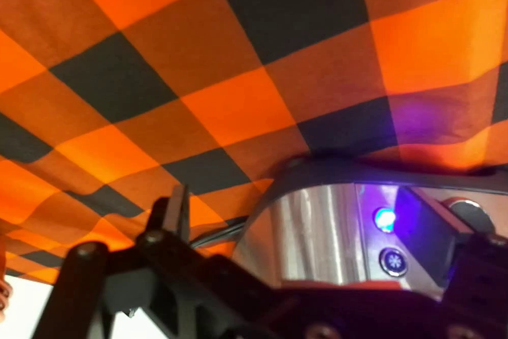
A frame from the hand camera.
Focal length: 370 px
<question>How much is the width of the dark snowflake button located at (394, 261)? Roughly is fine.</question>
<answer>roughly 1 centimetre</answer>
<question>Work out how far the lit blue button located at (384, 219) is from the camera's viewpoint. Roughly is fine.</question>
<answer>The depth is 16 centimetres.</answer>
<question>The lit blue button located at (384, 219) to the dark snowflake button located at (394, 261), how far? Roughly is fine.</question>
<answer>~2 centimetres</answer>
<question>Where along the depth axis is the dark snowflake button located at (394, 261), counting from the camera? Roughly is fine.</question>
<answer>That's 15 centimetres.</answer>
